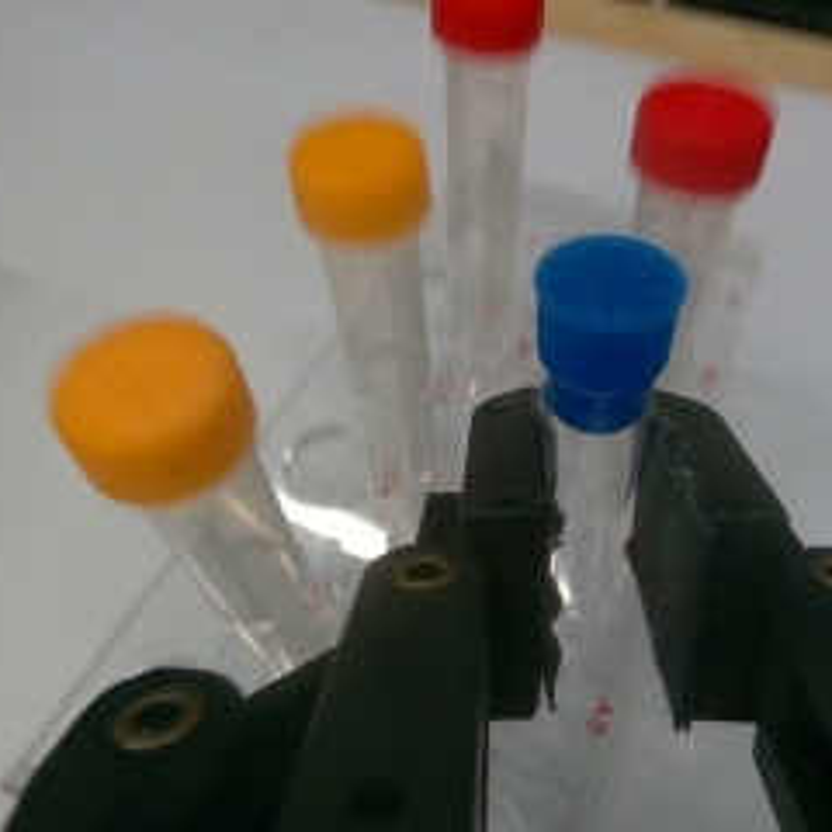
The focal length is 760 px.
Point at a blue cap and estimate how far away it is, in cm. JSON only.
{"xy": [611, 282], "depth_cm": 6.7}
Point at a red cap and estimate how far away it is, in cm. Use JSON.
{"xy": [702, 123], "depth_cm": 11.0}
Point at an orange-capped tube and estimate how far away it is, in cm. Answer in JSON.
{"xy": [150, 396], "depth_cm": 8.2}
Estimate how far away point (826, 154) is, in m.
0.32
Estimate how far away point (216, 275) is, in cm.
26.8
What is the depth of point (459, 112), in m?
0.15
